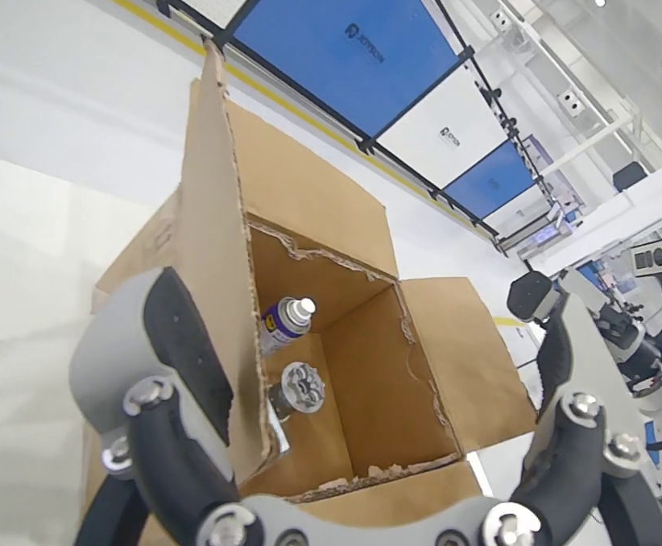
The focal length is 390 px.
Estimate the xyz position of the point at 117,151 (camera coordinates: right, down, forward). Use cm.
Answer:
(-69.5, -39.6, 131.1)

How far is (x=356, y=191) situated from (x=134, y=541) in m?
0.46

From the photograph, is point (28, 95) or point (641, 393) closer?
point (641, 393)

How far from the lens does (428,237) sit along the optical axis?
3.28m

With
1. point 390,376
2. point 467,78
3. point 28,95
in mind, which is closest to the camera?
point 390,376

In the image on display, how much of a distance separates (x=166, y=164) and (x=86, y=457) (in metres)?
1.32

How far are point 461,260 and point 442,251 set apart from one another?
0.41m

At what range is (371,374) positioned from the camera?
0.51 metres

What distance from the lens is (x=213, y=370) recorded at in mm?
113

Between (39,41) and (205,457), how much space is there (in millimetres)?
1753

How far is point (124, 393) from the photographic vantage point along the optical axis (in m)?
0.09

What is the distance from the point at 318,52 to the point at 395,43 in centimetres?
54.0

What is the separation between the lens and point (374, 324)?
52.1 centimetres

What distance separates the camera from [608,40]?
18.827 feet

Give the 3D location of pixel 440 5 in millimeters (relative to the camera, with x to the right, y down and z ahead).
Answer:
(703, -1738, 2403)

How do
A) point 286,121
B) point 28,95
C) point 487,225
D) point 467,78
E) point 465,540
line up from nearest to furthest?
point 465,540, point 28,95, point 286,121, point 467,78, point 487,225

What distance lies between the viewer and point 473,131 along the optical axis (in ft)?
11.40

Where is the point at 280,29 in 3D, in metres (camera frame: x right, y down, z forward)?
(-0.292, -1.406, 2.237)

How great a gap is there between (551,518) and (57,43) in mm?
1841

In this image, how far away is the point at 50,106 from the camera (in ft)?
3.99

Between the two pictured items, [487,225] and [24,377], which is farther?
[487,225]

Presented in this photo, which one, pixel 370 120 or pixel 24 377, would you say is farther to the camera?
pixel 370 120

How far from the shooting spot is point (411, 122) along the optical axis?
3.16 meters
